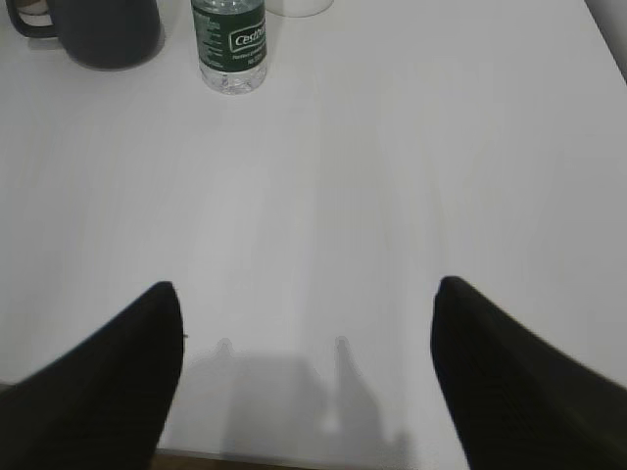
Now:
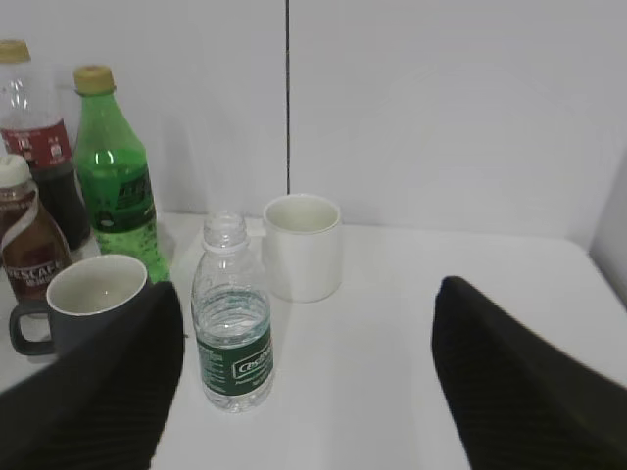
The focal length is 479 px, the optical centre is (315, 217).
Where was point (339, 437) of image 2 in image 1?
[326, 116]
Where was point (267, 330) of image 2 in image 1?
[261, 6]
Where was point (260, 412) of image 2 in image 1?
[254, 97]
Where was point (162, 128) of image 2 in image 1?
out of view
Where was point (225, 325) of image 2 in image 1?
out of view
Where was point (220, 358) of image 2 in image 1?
[218, 27]
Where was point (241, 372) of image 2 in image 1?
[237, 45]
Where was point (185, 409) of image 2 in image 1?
[185, 91]
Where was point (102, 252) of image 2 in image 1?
out of view
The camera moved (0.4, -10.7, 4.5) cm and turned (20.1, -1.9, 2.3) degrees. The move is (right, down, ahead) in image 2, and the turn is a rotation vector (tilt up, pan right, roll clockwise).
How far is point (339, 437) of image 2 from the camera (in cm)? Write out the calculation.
Match in image 1: (326, 116)
Lens distortion: small
Without the rotation = (326, 116) rotated by (-20.1, 1.9, -2.3) degrees = (341, 285)
Parallax in y = 285 - 437 = -152 px
Pixels from centre = 285 - 217 = 68 px
Depth = (focal length · move down - pixels from centre · move ahead) / parallax = (479 · (-10.7) - 68 · 4.5) / (-152) = (-5125.3 - 306) / (-152) = -5431.3 / (-152) = 35.7 cm
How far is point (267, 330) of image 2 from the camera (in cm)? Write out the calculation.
Match in image 1: (261, 6)
Lens distortion: small
Without the rotation = (261, 6) rotated by (-20.1, 1.9, -2.3) degrees = (276, 188)
Parallax in y = 188 - 330 = -142 px
Pixels from centre = 188 - 217 = -29 px
Depth = (focal length · move down - pixels from centre · move ahead) / parallax = (479 · (-10.7) - (-29) · 4.5) / (-142) = (-5125.3 - (-130.5)) / (-142) = -4994.8 / (-142) = 35.2 cm
